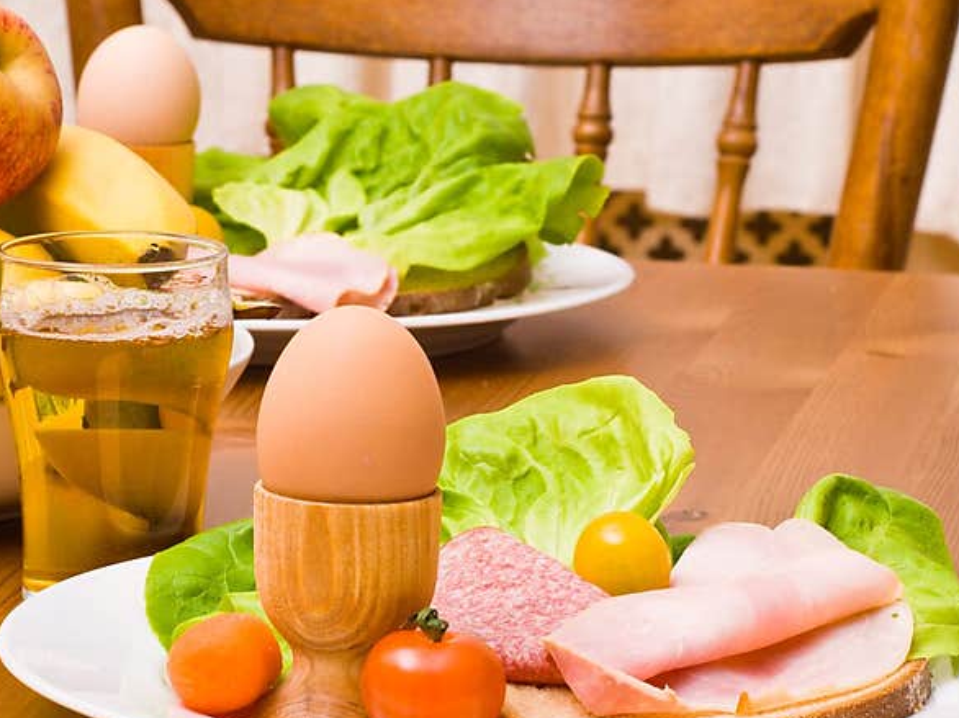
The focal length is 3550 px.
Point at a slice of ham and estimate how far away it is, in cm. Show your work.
Position in the image: (737, 627)
Endpoints: (557, 666), (899, 591)
Span in pixels = √((899 - 557)² + (666 - 591)²) = 350 px
Physical span ≈ 8.4 cm
Depth = focal length × physical span / span in pixels = 3550 × 8.4 / 350 = 85.2 cm
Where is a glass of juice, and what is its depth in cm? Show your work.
Position in the image: (112, 390)
Endpoints: (97, 566), (121, 231)
Span in pixels = √((121 - 97)² + (566 - 231)²) = 336 px
Physical span ≈ 9.2 cm
Depth = focal length × physical span / span in pixels = 3550 × 9.2 / 336 = 97.2 cm
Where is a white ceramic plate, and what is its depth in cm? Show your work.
Position in the image: (483, 324)
Endpoints: (254, 357), (635, 275)
Span in pixels = √((635 - 254)² + (357 - 275)²) = 390 px
Physical span ≈ 14.6 cm
Depth = focal length × physical span / span in pixels = 3550 × 14.6 / 390 = 132.9 cm
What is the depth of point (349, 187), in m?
1.415
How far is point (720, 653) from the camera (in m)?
0.849
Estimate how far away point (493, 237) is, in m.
1.313
